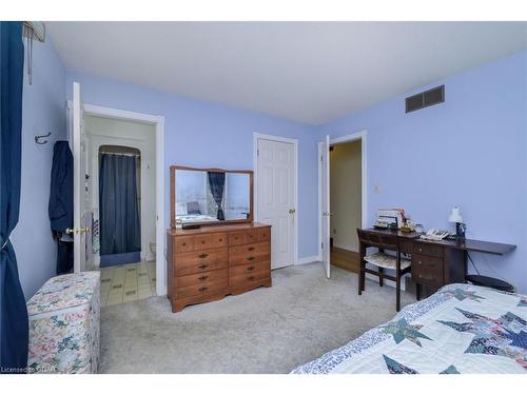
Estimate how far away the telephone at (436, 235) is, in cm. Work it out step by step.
Opposite edges: (422, 234), (449, 236)
Real span parallel to the image plane ≈ 28.0 cm
Span in pixels = √((449 - 422)² + (236 - 234)²) = 27 px
Focal length ≈ 220 px
Distance from the camera = focal length × real span / span in pixels = 220 × 28.0 / 27 = 228.1 cm
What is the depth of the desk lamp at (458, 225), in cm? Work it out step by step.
Opposite edges: (452, 208), (464, 240)
Real span parallel to the image plane ≈ 34.7 cm
Span in pixels = √((464 - 452)² + (240 - 208)²) = 34 px
Distance from the camera = focal length × real span / span in pixels = 220 × 34.7 / 34 = 224.5 cm
